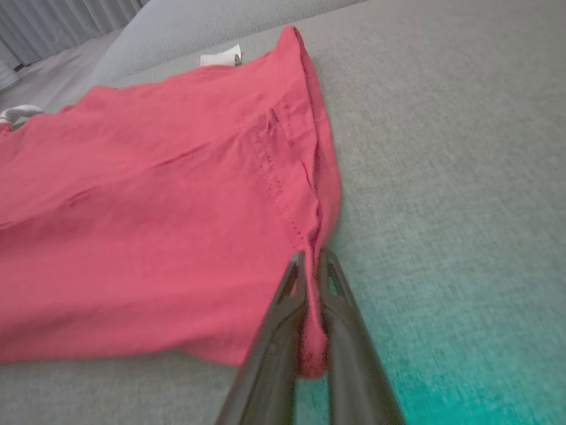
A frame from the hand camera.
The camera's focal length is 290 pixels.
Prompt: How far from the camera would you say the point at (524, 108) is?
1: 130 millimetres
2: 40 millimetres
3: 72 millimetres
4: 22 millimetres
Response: 1

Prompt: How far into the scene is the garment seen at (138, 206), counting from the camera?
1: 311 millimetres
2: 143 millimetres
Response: 2

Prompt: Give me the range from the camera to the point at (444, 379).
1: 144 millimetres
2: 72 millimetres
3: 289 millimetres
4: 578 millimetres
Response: 2

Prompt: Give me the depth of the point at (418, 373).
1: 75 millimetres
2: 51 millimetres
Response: 1

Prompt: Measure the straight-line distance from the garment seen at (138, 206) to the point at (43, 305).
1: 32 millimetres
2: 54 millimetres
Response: 2

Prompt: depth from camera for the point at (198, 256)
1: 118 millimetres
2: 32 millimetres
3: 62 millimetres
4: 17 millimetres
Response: 1

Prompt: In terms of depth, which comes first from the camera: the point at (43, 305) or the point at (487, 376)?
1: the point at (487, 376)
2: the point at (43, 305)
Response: 1

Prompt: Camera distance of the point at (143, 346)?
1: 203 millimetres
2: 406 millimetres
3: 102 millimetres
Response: 3

